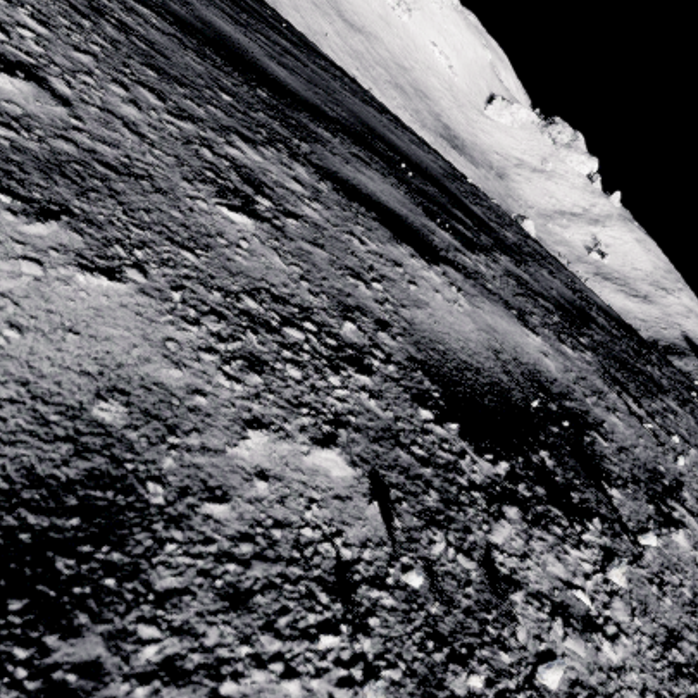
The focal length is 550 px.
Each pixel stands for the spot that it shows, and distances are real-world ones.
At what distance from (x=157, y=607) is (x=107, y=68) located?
1.46 meters

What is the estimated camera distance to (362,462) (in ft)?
3.47

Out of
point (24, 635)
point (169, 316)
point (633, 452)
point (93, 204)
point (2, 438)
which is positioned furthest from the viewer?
point (633, 452)

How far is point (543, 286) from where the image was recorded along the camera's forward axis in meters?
3.75

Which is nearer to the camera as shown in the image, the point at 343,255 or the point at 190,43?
the point at 343,255

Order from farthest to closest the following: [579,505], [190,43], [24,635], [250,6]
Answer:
[250,6]
[190,43]
[579,505]
[24,635]

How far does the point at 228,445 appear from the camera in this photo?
0.87 m

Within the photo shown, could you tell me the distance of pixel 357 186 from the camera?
2.37 meters

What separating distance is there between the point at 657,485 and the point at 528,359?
691 mm

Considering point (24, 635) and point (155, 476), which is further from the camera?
point (155, 476)

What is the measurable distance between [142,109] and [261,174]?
0.37 metres

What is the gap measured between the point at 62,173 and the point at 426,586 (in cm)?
103

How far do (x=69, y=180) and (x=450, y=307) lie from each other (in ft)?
4.22

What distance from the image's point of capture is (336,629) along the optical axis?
0.76 m

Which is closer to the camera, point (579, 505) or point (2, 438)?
point (2, 438)

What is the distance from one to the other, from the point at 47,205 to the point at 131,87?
727 millimetres

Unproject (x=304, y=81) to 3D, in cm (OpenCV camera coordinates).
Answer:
(-29, -170, 363)

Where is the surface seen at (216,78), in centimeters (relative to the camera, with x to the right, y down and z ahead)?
(-51, -104, 219)

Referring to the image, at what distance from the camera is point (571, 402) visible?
2124 mm

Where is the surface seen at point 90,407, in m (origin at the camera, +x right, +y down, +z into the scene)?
(-0.36, 0.08, 0.76)

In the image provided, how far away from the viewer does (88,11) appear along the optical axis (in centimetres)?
177

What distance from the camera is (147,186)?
1.25 meters

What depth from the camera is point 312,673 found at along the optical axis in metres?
0.69
